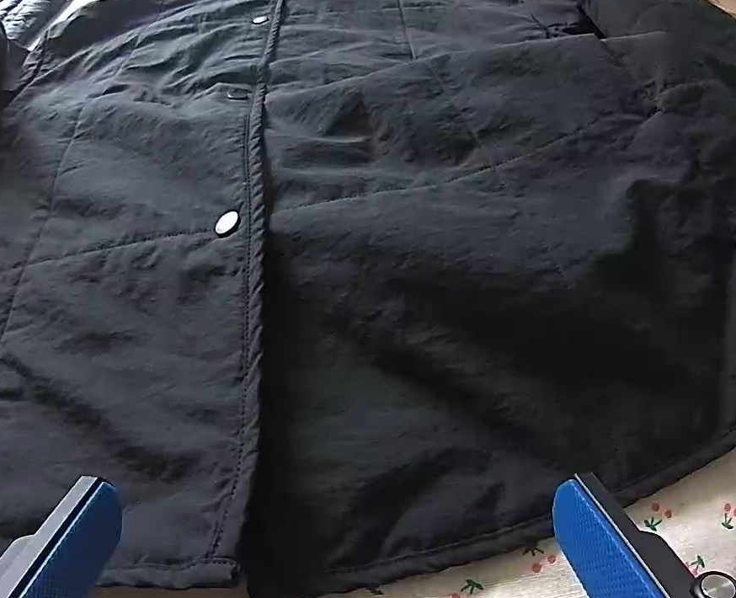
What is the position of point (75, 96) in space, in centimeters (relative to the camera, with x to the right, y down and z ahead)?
(-25.3, -18.3, 38.2)

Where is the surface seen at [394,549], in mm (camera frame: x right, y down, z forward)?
(10, 90, 172)

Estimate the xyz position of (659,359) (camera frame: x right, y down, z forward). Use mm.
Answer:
(129, 25, 204)

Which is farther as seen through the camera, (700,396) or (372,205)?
(372,205)

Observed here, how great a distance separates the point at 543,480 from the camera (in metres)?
0.186

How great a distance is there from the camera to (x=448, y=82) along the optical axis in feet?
1.039

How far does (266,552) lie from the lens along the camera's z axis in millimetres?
169

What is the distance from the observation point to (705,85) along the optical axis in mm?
274

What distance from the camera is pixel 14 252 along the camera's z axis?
265 mm

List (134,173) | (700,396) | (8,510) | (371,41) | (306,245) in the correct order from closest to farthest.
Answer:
1. (8,510)
2. (700,396)
3. (306,245)
4. (134,173)
5. (371,41)

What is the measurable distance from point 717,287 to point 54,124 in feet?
1.490

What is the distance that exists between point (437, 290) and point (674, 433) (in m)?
0.122

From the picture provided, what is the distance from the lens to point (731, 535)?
0.549 ft

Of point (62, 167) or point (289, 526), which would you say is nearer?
point (289, 526)

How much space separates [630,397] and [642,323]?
1.34 inches

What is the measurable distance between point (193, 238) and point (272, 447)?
0.121 metres

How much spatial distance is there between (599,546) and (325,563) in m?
0.112

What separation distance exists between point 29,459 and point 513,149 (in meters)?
0.287

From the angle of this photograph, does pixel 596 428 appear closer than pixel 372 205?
Yes

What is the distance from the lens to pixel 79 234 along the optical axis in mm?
270

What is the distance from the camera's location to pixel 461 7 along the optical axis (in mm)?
446

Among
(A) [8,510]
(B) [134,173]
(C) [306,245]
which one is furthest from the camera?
(B) [134,173]

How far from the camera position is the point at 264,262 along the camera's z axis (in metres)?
0.244
